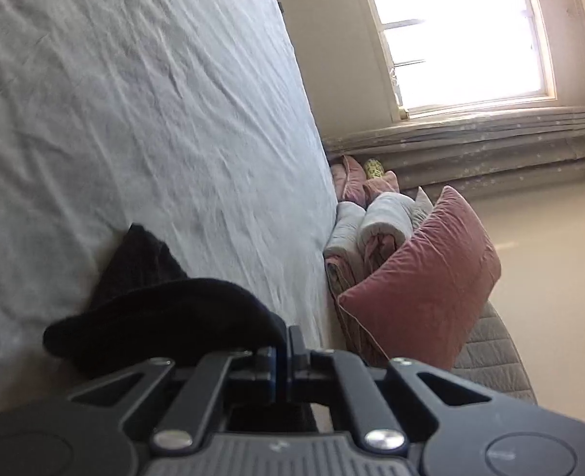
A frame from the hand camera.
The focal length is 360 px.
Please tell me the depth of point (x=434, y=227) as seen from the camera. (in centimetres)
Maybe 105.9 cm.

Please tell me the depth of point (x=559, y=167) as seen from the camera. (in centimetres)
Maybe 222.4 cm.

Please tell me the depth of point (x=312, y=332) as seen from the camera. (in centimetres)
Maybe 74.7 cm.

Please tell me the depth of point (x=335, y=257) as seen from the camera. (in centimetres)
Maybe 106.8 cm.

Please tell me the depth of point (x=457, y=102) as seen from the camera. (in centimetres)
Maybe 237.4 cm.

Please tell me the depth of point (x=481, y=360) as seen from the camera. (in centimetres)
Maybe 119.0 cm.

